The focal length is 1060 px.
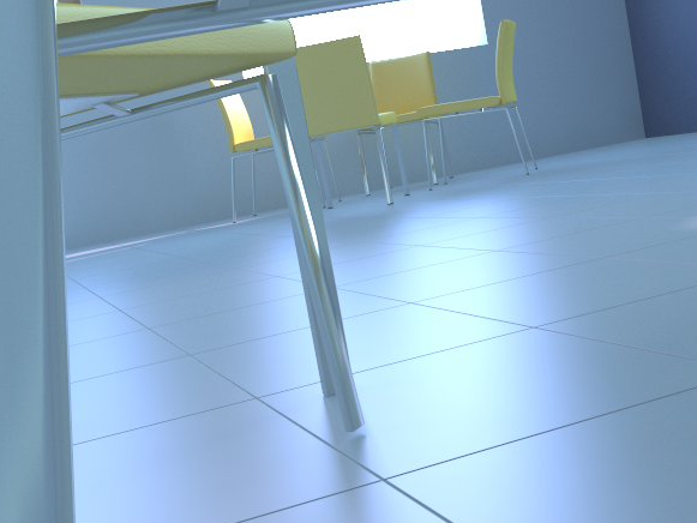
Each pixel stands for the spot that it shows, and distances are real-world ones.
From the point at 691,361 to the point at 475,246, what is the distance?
129 cm

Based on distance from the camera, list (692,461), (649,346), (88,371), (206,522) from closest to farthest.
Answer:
(692,461)
(206,522)
(649,346)
(88,371)

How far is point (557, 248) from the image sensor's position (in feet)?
6.54

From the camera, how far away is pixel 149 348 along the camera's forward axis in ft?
5.50

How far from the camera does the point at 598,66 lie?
6413 millimetres

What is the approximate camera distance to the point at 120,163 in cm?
550

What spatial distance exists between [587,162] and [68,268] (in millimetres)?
2387

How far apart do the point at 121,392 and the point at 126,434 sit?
243 millimetres

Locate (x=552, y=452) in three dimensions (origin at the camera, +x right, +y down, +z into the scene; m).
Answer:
(0.15, 0.14, 0.80)

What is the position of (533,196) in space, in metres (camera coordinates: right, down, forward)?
(0.60, -0.21, 3.43)

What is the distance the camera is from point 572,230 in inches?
88.3

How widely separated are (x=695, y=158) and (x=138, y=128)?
9.56 feet

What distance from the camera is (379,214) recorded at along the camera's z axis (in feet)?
12.8

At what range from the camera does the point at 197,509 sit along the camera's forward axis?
0.83 m

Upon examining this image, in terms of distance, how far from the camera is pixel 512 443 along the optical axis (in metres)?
0.84

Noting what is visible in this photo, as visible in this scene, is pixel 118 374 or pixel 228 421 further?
pixel 118 374

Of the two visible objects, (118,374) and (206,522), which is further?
(118,374)

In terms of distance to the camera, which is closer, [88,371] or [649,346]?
[649,346]

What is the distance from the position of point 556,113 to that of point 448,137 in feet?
2.39

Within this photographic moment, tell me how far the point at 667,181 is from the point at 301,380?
210 centimetres

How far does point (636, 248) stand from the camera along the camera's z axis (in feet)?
5.92

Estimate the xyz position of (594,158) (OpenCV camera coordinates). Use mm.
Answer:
(1192, -497, 5121)

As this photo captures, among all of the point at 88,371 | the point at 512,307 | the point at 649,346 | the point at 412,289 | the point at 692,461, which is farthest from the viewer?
the point at 412,289
